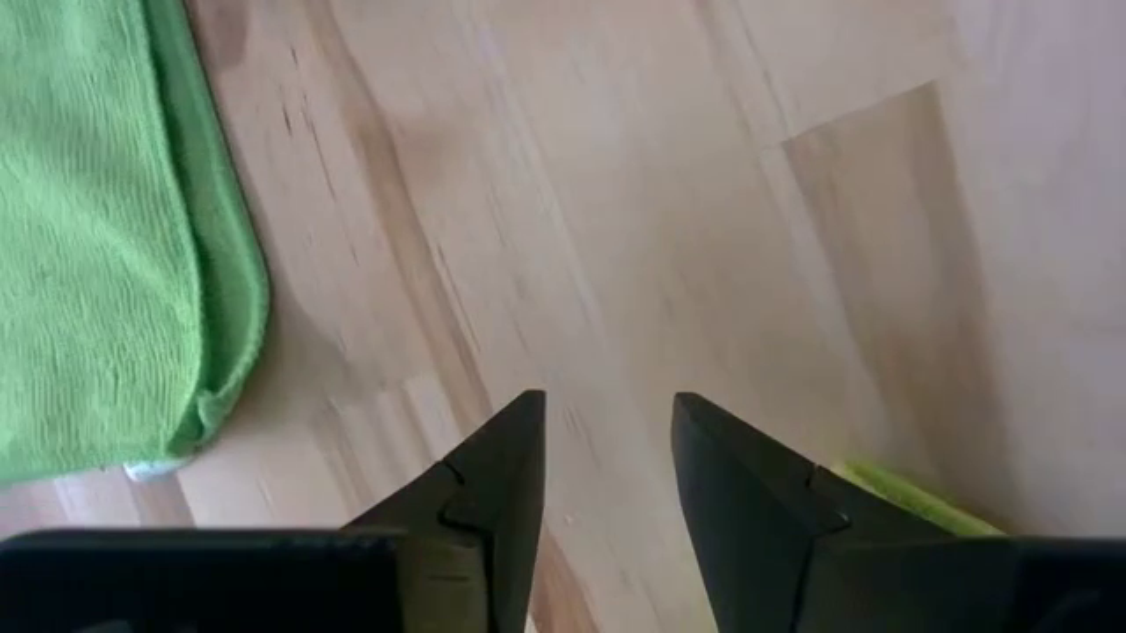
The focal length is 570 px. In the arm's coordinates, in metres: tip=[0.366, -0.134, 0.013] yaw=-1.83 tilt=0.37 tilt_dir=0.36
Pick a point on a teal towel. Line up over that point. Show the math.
Teal towel: at (131, 261)
Going straight down, the gripper lands at: (634, 398)
Error right in the picture ~ -0.138 m
Error up in the picture ~ 0.034 m
Picture right, in the arm's axes = (cos(yaw), sin(yaw)) = (cos(-1.83), sin(-1.83)) = (-0.256, -0.967)
Picture up, in the arm's axes = (-sin(yaw), cos(yaw)) = (0.967, -0.256)
Move = error right * picture right + error up * picture up = -0.138 * (-0.256, -0.967) + 0.034 * (0.967, -0.256) = (0.068, 0.125) m
Goal = tip + move = (0.366, -0.134) + (0.068, 0.125) = (0.434, -0.009) m
Length of the move = sqrt(0.068**2 + 0.125**2) = 0.142 m
Lined up before moving (within 0.02 m)? 0.142 >= 0.02, so no
